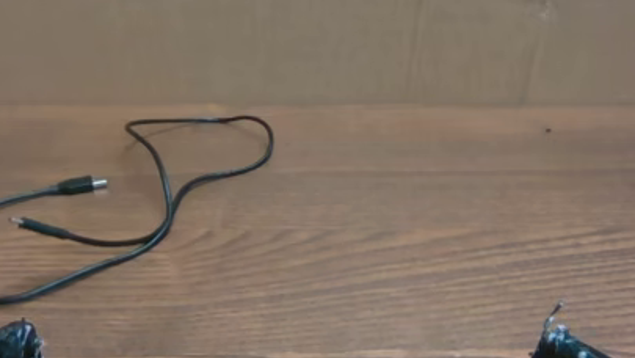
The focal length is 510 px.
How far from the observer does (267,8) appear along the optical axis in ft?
1.854

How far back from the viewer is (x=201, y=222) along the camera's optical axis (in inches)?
16.09

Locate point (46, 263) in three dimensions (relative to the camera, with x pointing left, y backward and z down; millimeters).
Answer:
(196, -359, 60)

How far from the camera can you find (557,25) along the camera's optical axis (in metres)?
0.598

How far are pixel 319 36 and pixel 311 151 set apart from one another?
150 mm

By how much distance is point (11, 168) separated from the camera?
46.7 centimetres

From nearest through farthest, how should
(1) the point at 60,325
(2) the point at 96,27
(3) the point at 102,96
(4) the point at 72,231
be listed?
(1) the point at 60,325 < (4) the point at 72,231 < (2) the point at 96,27 < (3) the point at 102,96

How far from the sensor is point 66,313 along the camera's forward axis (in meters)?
0.320

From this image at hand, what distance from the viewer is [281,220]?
1.362ft

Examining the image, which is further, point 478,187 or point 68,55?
point 68,55

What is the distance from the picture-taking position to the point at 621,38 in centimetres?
61.0

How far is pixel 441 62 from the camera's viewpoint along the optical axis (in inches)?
23.97

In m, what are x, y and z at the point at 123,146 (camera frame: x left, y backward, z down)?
(0.199, -0.511, -0.033)

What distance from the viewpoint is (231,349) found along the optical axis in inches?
11.91

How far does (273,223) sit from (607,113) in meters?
0.456

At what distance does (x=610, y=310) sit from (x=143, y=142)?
427mm

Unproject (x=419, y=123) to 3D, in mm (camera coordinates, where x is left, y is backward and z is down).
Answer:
(-114, -583, -63)

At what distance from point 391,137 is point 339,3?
161mm

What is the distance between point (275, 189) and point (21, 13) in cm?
36.2

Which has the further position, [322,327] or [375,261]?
[375,261]

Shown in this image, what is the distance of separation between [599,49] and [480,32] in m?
0.150

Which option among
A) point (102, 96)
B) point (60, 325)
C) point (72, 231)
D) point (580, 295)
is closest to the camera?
point (60, 325)

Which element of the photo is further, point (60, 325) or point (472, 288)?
point (472, 288)
